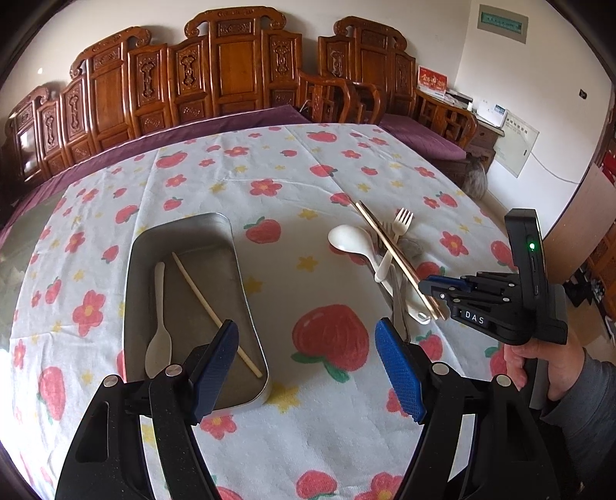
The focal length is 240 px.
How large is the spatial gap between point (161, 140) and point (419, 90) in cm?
153.2

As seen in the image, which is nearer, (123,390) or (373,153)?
(123,390)

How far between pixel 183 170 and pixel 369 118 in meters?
0.703

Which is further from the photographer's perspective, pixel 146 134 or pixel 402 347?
pixel 146 134

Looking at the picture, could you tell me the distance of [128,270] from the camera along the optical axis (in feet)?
0.633

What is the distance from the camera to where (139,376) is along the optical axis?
0.149 m

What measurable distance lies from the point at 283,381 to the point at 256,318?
71 mm

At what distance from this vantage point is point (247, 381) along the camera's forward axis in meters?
0.196

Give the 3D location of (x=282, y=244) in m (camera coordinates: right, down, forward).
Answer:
(-0.033, -0.022, 0.302)

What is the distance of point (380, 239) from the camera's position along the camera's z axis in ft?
1.012

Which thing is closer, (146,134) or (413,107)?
(146,134)

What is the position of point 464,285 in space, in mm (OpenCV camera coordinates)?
(173, 26, 220)

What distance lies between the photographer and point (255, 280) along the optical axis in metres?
0.265

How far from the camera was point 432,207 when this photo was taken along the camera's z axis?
395mm

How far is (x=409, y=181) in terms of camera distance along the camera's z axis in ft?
1.469

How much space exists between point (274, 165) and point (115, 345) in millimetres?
401

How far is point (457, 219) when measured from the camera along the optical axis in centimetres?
38.5
